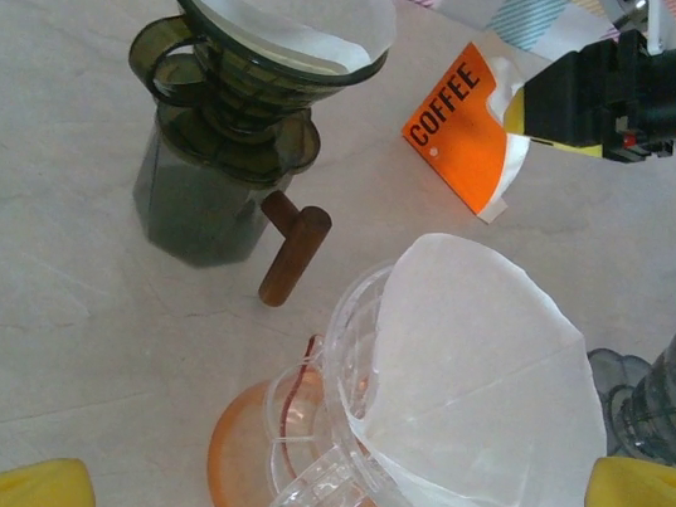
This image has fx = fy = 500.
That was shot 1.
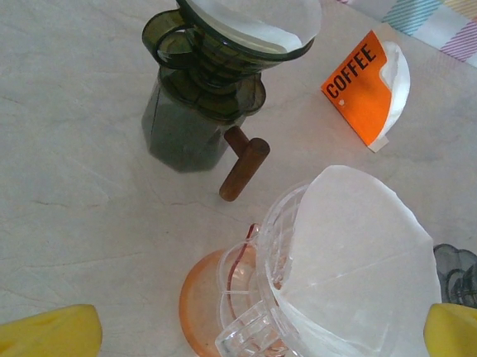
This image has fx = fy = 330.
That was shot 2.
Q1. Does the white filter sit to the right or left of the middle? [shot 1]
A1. Right.

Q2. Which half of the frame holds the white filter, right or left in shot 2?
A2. Right.

